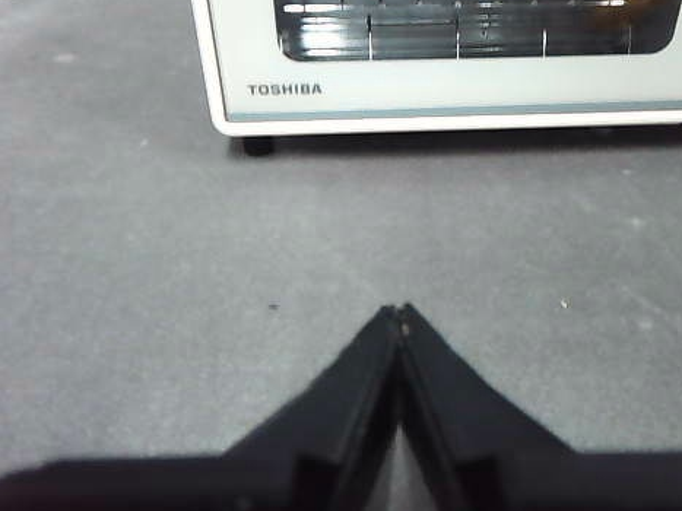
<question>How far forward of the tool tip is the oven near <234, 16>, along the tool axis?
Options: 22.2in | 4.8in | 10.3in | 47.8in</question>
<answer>10.3in</answer>
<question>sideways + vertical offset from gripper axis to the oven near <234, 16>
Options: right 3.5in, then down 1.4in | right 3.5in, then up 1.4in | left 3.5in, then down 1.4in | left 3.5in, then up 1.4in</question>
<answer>left 3.5in, then up 1.4in</answer>
